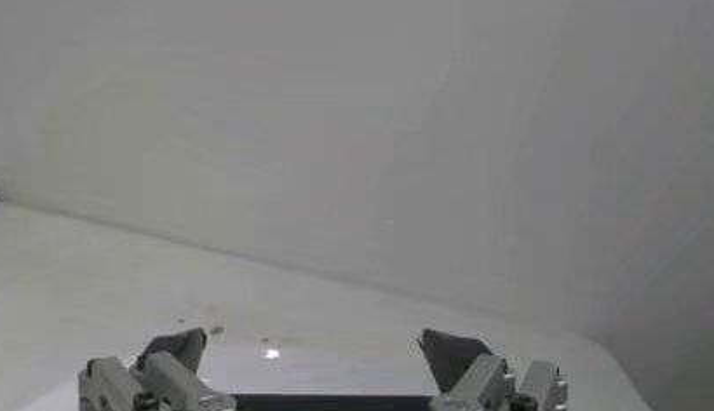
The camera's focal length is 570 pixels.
Looking at this photo, what's the depth of pixel x=323, y=279? Answer in a sentence.

The distance from the camera to pixel x=323, y=279 is 57.3 centimetres.

What's the range from the camera to pixel x=368, y=39? Answer in a sentence.

Pixel x=368, y=39 sits 51.6 centimetres from the camera.

What depth would a depth sensor at the camera report for pixel x=532, y=242? Answer in a sentence.

The z-distance from the camera to pixel x=532, y=242 is 55.3 centimetres.

depth from camera for pixel x=319, y=309
Answer in a sentence.

In camera coordinates, pixel x=319, y=309 has a depth of 51.4 centimetres.

Tell me the distance from the camera to pixel x=542, y=194. Answer in a sentence.

Pixel x=542, y=194 appears at a camera distance of 53.9 centimetres.

depth of pixel x=629, y=324
Answer in a sentence.

The range from the camera to pixel x=629, y=324 is 56.5 centimetres.

Camera-to-pixel x=512, y=359 range? Answer in a sentence.

In this image, the depth of pixel x=512, y=359 is roughly 49.8 centimetres.

Give the 3D distance separating pixel x=512, y=359 and pixel x=532, y=242. Answer in a sentence.

The estimated distance from pixel x=532, y=242 to pixel x=512, y=359 is 11.4 centimetres.

